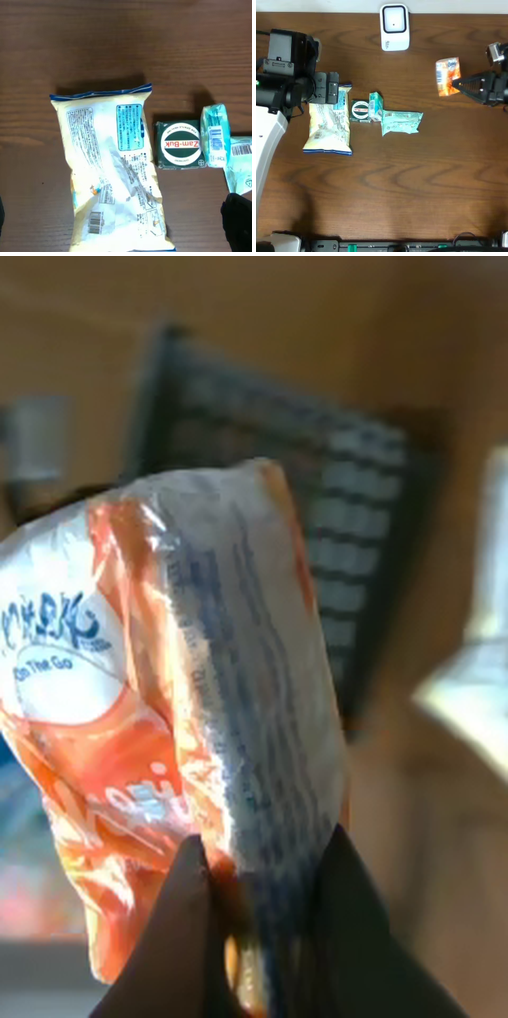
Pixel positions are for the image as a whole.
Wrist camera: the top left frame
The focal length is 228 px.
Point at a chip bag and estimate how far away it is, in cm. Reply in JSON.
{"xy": [113, 174], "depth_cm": 27.9}
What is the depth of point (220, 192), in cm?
31.5
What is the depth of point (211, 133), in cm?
27.2
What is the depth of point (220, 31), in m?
0.34
